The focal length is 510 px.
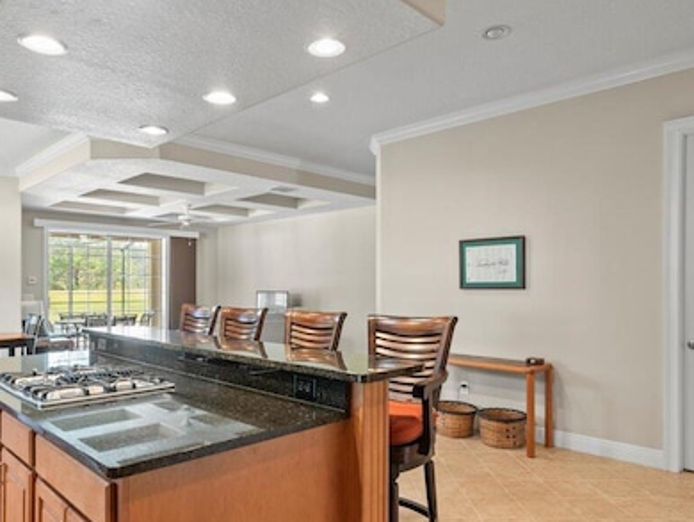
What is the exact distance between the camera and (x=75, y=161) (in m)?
4.98

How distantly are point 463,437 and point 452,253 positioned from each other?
5.25 ft

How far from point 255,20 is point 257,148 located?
12.3 ft

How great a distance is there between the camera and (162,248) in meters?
10.5

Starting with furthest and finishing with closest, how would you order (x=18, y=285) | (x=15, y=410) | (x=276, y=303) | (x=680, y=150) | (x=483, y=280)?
(x=276, y=303), (x=18, y=285), (x=483, y=280), (x=680, y=150), (x=15, y=410)

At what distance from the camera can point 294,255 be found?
9361 mm

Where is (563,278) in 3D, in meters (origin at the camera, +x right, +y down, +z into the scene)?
(1.67, 0.15, 4.07)

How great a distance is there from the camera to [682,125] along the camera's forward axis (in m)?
3.61

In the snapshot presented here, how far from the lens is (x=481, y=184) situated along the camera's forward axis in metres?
4.55

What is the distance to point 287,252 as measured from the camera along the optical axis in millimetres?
9488

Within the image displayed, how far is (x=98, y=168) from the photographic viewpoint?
200 inches

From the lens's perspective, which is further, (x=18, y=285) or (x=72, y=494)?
(x=18, y=285)

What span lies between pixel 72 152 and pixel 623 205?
5.01 m

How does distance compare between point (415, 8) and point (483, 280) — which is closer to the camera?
point (415, 8)

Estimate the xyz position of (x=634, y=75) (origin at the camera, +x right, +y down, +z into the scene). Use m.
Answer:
(2.01, -1.29, 3.78)

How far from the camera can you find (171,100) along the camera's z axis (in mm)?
2847

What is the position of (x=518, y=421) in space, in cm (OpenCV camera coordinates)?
(132, 125, 397)

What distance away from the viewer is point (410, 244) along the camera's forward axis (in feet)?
16.4

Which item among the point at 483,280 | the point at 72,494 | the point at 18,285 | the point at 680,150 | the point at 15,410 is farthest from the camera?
the point at 18,285

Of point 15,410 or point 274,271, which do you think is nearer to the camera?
point 15,410

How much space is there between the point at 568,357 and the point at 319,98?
2.85m

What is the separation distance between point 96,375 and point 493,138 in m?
3.66

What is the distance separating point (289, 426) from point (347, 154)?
480cm
